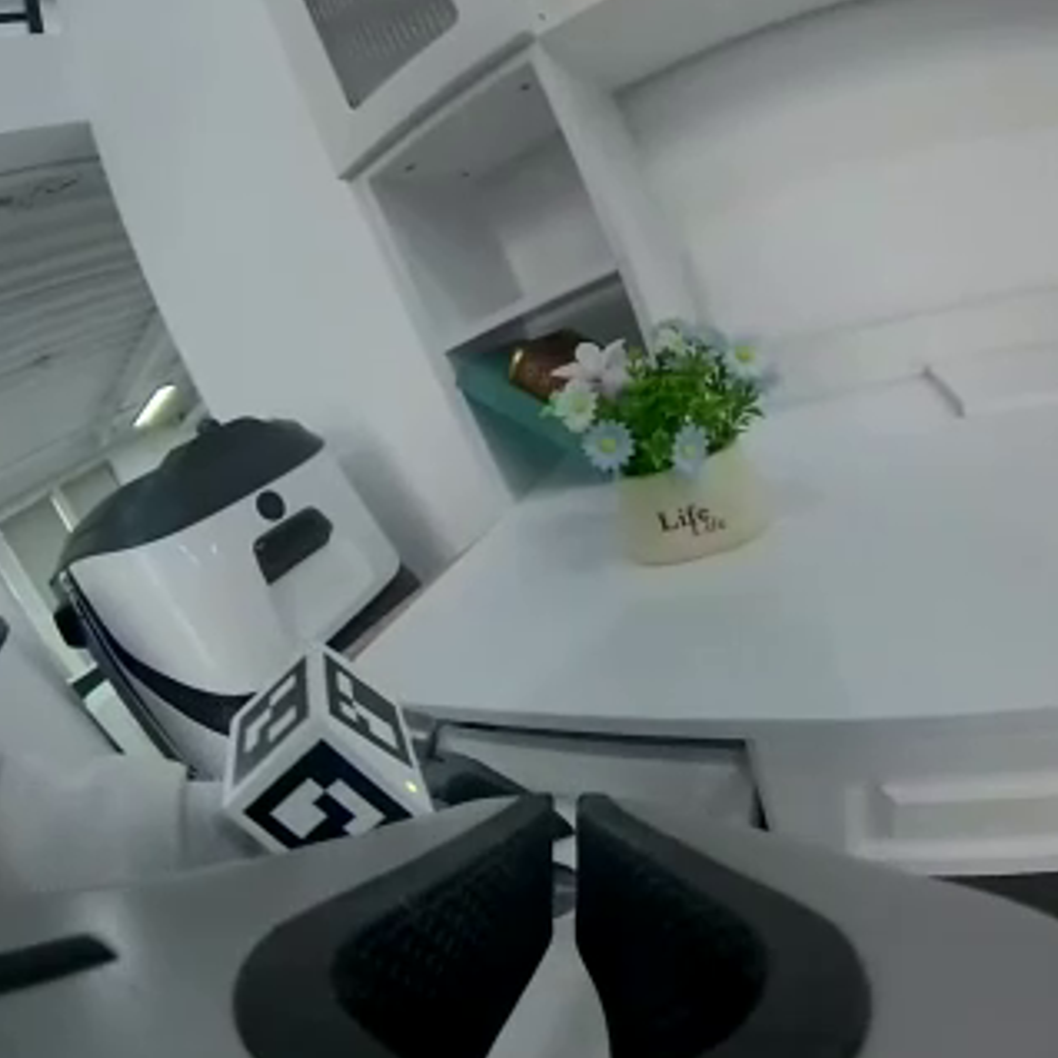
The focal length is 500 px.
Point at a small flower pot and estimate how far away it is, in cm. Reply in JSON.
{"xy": [677, 517], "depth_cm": 38.4}
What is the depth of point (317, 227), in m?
0.830
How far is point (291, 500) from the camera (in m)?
0.807
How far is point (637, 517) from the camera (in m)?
0.402
